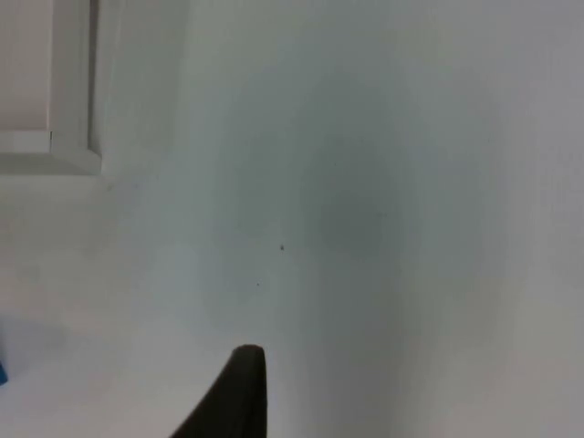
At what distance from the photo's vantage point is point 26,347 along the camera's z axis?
33.0cm

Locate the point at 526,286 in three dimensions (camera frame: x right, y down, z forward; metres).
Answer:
(0.144, 0.032, 0.345)

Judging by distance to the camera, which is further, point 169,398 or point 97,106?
point 97,106

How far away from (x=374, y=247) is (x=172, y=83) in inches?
6.55

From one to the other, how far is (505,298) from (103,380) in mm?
246

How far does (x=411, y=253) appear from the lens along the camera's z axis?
1.135 feet

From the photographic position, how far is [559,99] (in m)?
0.365

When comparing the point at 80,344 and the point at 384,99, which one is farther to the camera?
the point at 384,99

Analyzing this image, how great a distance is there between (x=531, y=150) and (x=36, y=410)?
0.341 m

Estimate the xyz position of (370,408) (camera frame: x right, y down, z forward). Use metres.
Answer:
(0.047, 0.103, 0.330)

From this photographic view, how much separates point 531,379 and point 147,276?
0.784ft

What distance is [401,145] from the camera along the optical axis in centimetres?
35.7

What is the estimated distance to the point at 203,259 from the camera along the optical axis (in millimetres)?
341

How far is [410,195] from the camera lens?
0.352m

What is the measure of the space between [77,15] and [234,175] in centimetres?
13.8

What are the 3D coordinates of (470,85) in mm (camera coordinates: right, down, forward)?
(117, -98, 365)

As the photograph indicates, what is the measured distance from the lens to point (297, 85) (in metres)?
0.362

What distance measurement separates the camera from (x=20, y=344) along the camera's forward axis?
0.330 meters

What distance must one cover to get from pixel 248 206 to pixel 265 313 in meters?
0.067

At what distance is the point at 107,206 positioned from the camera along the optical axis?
1.131ft
